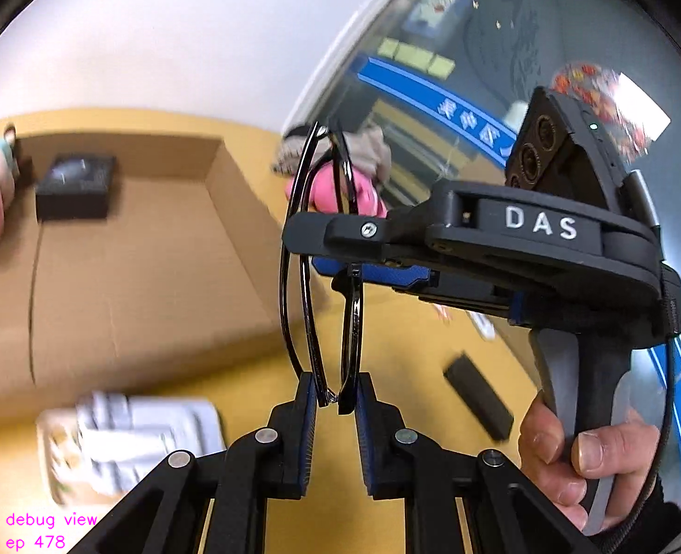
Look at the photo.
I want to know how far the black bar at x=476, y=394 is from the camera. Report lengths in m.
0.382 meters.
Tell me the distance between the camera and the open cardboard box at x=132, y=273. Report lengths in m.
0.239 meters.
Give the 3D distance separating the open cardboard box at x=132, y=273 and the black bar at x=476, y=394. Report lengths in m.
0.489 meters.
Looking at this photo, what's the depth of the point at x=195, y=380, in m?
0.209 meters.
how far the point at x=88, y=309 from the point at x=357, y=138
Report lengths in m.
0.629 meters.
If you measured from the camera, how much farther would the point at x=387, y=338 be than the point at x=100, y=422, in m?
0.284 meters.
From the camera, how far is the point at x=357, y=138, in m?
0.626 meters.
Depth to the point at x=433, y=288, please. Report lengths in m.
0.155 meters.
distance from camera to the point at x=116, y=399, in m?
0.138 meters.
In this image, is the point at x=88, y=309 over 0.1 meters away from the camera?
Yep.
